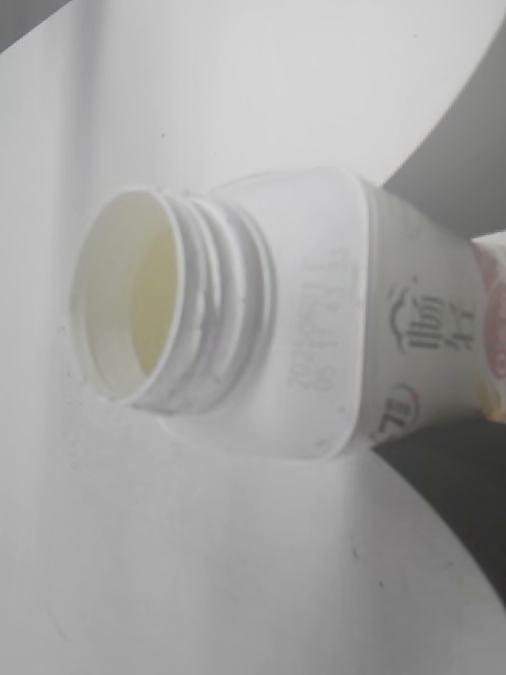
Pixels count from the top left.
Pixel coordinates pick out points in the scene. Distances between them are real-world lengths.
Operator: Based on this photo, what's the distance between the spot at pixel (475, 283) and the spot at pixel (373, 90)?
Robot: 10.6 centimeters
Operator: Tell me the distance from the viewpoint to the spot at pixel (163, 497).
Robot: 25.5 centimeters
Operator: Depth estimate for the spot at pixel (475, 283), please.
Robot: 9.8 centimeters
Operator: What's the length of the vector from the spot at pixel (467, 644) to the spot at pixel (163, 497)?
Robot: 15.0 centimeters
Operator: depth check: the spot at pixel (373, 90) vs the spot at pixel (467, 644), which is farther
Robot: The spot at pixel (373, 90)
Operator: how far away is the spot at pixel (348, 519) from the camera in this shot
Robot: 17.5 centimeters
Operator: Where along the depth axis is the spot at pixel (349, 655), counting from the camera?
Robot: 17.3 centimeters
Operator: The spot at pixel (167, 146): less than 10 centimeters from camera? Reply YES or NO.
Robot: NO
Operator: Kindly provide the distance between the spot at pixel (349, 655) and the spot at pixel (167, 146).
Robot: 23.0 centimeters
